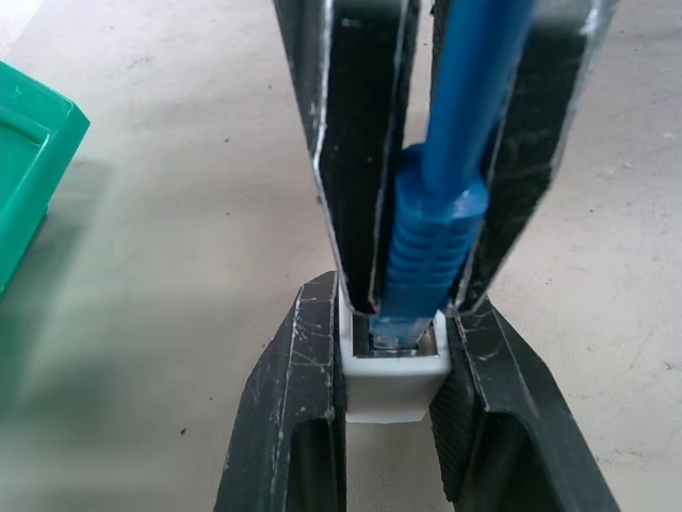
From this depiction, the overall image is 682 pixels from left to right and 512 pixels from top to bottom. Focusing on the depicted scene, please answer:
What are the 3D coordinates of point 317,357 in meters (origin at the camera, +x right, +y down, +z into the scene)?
(-0.004, 0.016, 0.067)

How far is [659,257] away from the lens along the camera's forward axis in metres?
0.100

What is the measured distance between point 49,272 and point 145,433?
0.190 feet

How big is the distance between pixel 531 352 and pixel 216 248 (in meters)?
0.082

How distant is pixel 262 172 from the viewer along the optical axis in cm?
12.8

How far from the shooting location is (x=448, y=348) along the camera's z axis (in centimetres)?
7.0

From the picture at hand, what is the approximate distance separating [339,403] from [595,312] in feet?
0.216

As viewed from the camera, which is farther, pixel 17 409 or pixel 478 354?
pixel 17 409

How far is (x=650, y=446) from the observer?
79mm

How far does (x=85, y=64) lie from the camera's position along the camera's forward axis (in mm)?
170

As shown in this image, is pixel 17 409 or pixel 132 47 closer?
pixel 17 409

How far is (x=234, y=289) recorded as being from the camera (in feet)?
0.353

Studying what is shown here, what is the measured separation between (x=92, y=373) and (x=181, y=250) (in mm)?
37

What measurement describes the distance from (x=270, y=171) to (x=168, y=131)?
0.043 metres

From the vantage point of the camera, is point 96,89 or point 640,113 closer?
point 640,113

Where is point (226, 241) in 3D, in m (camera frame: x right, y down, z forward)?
(-0.031, -0.004, 0.116)

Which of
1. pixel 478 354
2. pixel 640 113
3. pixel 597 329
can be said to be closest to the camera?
pixel 478 354

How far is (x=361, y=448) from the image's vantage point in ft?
0.260

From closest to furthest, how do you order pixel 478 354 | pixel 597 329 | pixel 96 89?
pixel 478 354 < pixel 597 329 < pixel 96 89

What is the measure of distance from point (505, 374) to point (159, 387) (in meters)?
0.074

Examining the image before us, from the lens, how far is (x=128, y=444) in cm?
8.9

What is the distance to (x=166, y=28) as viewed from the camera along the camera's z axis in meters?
0.177

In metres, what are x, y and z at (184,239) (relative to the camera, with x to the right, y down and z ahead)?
(-0.043, -0.005, 0.118)
